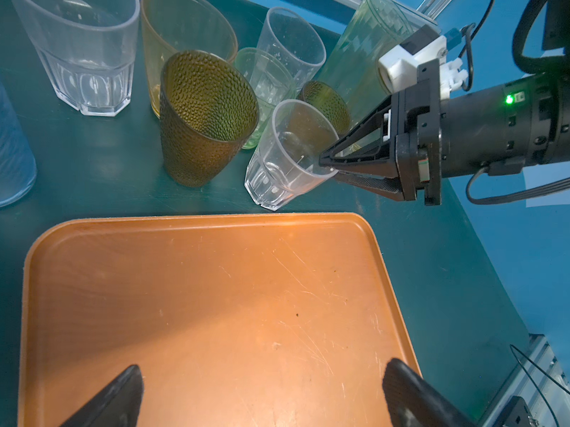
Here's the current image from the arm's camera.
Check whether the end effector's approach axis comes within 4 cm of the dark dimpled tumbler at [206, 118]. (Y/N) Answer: N.
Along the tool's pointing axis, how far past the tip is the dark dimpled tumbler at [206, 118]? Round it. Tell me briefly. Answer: Close to 20 cm.
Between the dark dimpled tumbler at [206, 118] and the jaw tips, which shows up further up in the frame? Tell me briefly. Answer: In the frame, the dark dimpled tumbler at [206, 118] appears further up.
